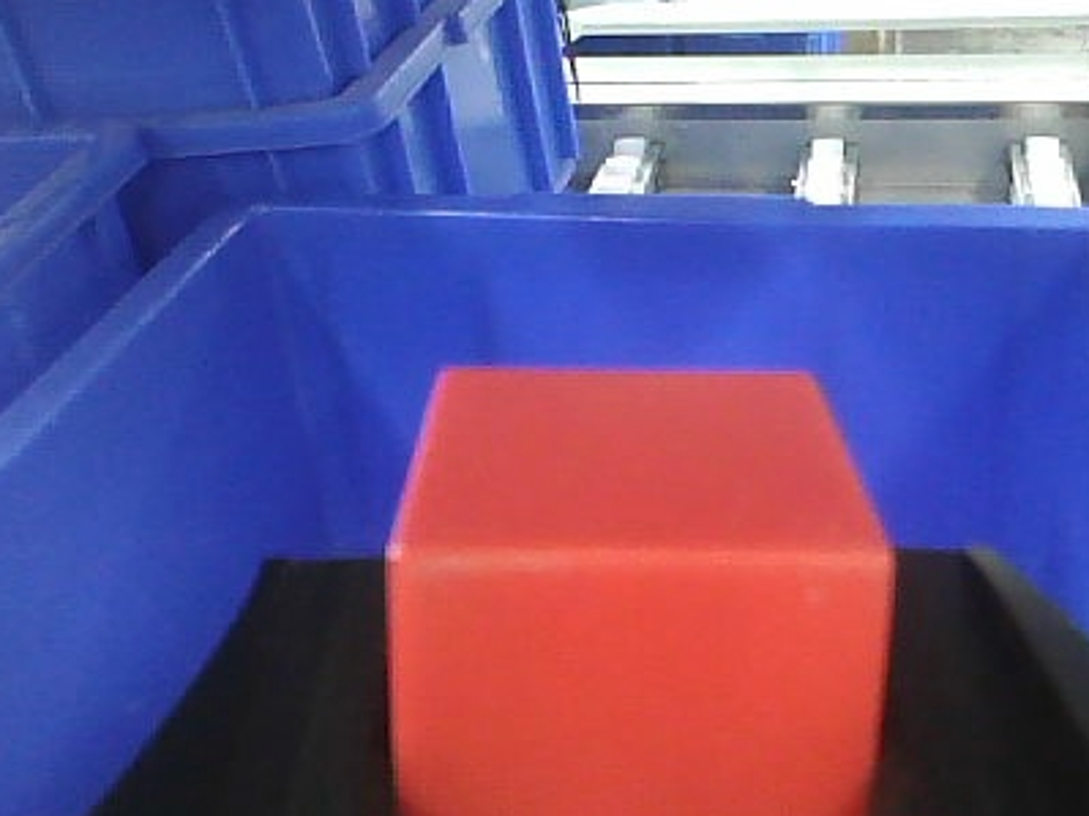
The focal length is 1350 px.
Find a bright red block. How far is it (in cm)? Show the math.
Location: (642, 569)
Opposite edges: (391, 664), (885, 664)
Size in pixels = 885 - 391 = 494 px
Physical size ≈ 3.6 cm
Distance = focal length · physical size / size in pixels = 1350 · 3.6 / 494 = 9.8 cm
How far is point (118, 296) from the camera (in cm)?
54.2
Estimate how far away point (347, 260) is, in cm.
54.0
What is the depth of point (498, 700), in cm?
9.7
